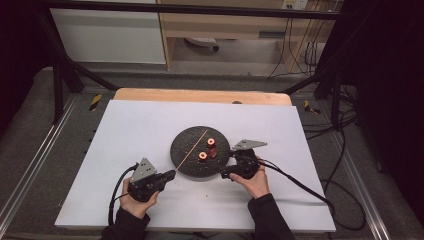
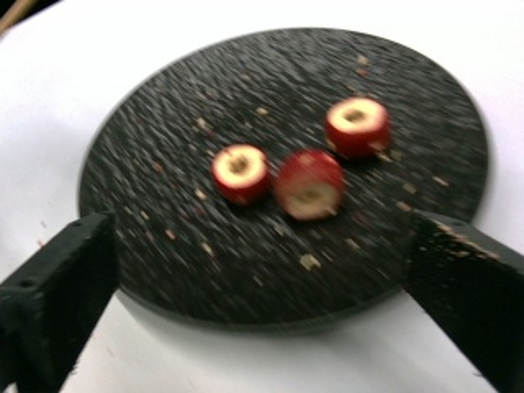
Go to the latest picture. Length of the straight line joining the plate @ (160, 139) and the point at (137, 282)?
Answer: approx. 97 mm
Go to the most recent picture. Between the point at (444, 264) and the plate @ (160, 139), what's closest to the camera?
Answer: the point at (444, 264)
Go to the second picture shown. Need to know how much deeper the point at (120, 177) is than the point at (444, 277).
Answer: approx. 116 mm
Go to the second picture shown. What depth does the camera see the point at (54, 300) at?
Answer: approx. 60 mm
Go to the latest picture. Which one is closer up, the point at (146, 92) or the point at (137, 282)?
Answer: the point at (137, 282)
